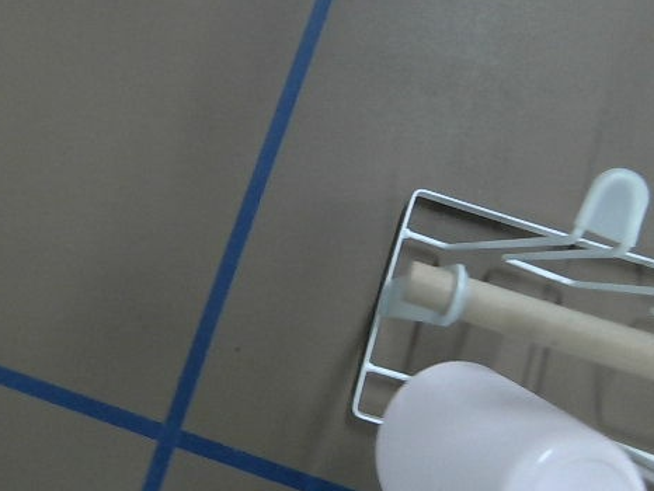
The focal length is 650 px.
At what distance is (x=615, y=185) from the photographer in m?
0.22

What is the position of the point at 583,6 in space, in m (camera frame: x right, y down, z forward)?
(0.156, -0.146, 0.397)

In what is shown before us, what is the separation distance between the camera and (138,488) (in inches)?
14.23

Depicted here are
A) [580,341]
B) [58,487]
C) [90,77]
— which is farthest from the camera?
[90,77]

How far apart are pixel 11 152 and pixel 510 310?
0.31 meters

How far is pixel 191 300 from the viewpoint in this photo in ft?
1.22

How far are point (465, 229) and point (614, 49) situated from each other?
0.474ft

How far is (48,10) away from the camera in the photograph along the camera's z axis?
0.39 meters

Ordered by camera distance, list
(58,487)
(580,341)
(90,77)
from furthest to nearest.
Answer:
1. (90,77)
2. (58,487)
3. (580,341)

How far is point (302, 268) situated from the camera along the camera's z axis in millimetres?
376

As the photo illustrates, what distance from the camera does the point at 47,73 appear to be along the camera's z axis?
38.3cm

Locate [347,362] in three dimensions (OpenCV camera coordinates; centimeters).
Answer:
(1.1, 6.6, 37.1)

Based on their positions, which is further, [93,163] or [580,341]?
[93,163]

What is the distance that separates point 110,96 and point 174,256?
105mm

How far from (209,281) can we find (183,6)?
170mm

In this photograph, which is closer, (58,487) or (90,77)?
(58,487)

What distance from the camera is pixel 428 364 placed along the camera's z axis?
371mm

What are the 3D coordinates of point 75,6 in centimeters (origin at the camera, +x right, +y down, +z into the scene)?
(-15.5, -14.7, 38.8)

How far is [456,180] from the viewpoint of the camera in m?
0.38

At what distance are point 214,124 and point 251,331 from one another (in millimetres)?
125

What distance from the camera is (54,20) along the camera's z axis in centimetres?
38.6

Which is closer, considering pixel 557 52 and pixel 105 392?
pixel 105 392

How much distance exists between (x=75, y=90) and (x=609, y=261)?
13.02 inches
